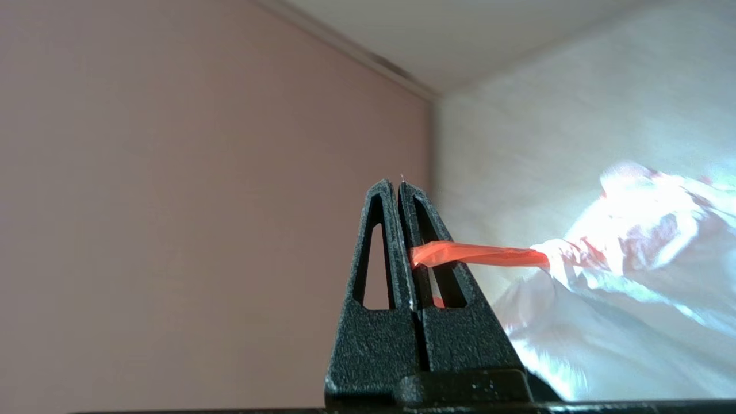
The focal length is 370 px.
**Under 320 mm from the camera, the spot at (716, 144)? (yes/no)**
no

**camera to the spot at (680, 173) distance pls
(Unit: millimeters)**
around 751 mm

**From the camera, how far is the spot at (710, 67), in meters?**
around 0.744 m

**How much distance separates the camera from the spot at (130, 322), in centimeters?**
around 68.6 cm

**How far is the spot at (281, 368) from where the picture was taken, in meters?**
around 0.841 m

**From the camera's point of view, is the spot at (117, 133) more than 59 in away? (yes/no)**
no

